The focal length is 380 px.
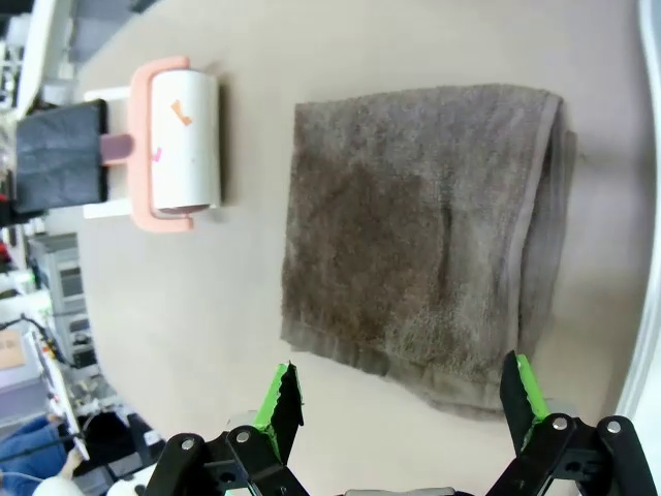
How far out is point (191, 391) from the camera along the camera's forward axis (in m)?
0.382

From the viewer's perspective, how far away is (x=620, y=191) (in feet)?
0.421

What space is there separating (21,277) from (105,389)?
0.839 metres

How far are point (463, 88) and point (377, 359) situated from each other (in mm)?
148

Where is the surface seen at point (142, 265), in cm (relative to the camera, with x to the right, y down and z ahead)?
(-21.5, 0.7, 40.8)

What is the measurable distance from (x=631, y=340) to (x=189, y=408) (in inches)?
16.61

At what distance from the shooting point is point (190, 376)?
0.376 metres

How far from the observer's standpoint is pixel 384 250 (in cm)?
19.7

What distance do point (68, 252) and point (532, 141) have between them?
6.953 ft

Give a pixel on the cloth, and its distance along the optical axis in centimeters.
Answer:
(423,269), 18.4 centimeters

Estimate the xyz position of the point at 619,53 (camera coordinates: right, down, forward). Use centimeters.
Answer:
(13.4, -9.4, 11.3)

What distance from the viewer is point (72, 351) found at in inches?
63.32

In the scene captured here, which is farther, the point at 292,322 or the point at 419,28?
the point at 292,322

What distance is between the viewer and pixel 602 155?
0.131m

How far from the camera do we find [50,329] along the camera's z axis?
1.548 meters

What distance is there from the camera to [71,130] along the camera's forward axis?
22.8 cm

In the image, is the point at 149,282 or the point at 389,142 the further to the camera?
the point at 149,282

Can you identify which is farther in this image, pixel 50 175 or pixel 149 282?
pixel 149 282
